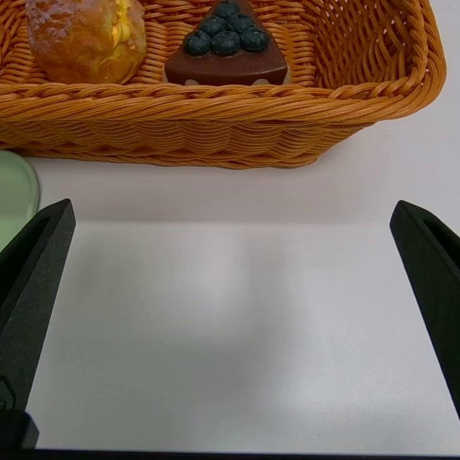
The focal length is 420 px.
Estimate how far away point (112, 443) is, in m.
0.196
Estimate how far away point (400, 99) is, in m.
0.177
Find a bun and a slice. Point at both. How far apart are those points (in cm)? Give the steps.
Bun: at (85, 32), depth ≈ 24.2 cm
Slice: at (227, 55), depth ≈ 22.9 cm
Offset across the image ≈ 8.4 cm
Depth offset = 24.2 − 22.9 = 1.3 cm
Distance = √(offset across the image² + depth offset²) = √(8.4² + 1.3²) = 8.5 cm
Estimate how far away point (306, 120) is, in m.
0.181
